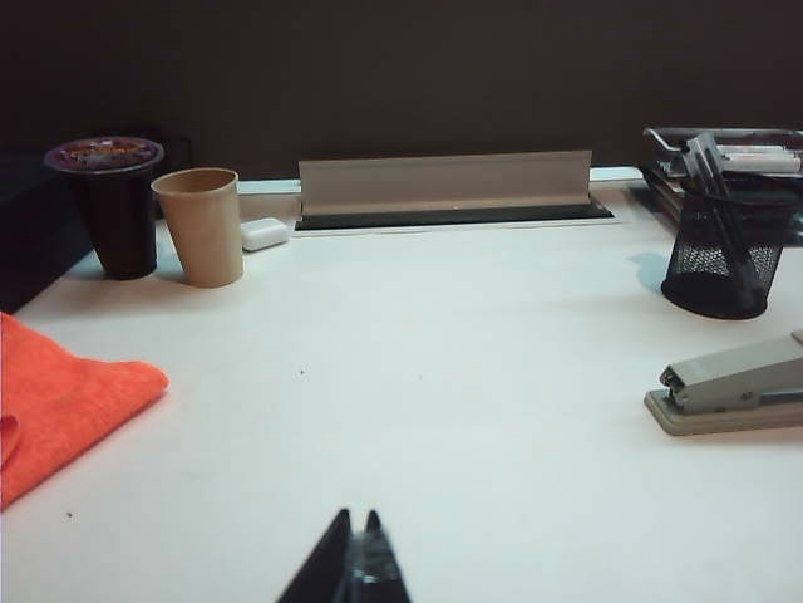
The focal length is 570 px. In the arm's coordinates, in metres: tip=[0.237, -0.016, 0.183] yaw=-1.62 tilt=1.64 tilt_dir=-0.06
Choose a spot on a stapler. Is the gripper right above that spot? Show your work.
Stapler: pixel (735, 388)
Where the gripper would land: below the image
Error right in the image ≈ 0.196 m
Error up in the image ≈ 0.224 m
Image right, in the arm's axes = (cos(yaw), sin(yaw)) = (cos(-1.62), sin(-1.62)) = (-0.049, -0.999)
Image up, in the arm's axes = (-sin(yaw), cos(yaw)) = (0.999, -0.049)
Move = error right × image right + error up × image up = 0.196 × (-0.049, -0.999) + 0.224 × (0.999, -0.049) = (0.214, -0.207) m
New position = tip + move = (0.237, -0.016) + (0.214, -0.207) = (0.451, -0.223) m
Length of the move = √(0.214² + (-0.207)²) = 0.298 m
Lined up (within 0.02 m)? 0.298 ≥ 0.02, so no
